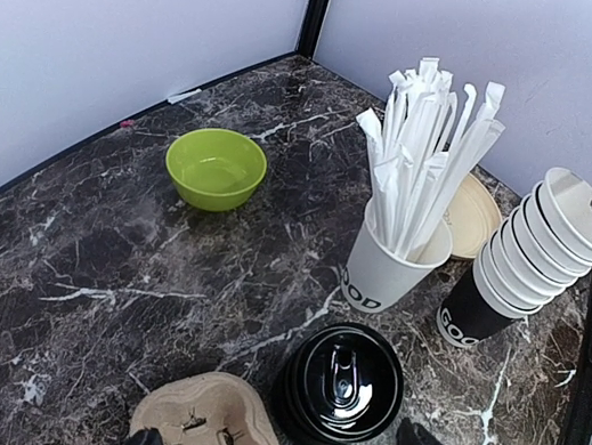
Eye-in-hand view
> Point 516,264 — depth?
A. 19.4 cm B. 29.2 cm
B. 29.2 cm
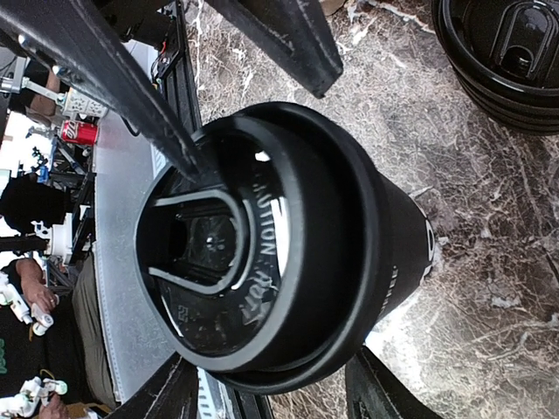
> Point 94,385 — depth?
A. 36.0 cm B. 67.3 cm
B. 67.3 cm
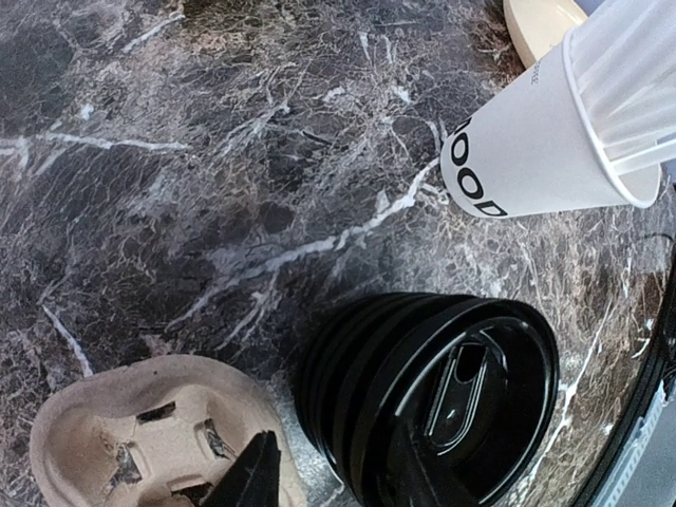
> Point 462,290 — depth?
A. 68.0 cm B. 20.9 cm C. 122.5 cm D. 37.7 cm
B. 20.9 cm
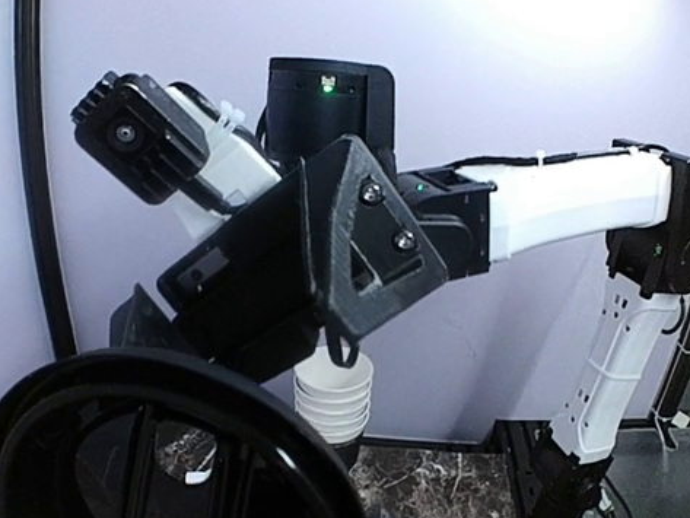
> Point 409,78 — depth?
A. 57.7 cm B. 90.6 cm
A. 57.7 cm
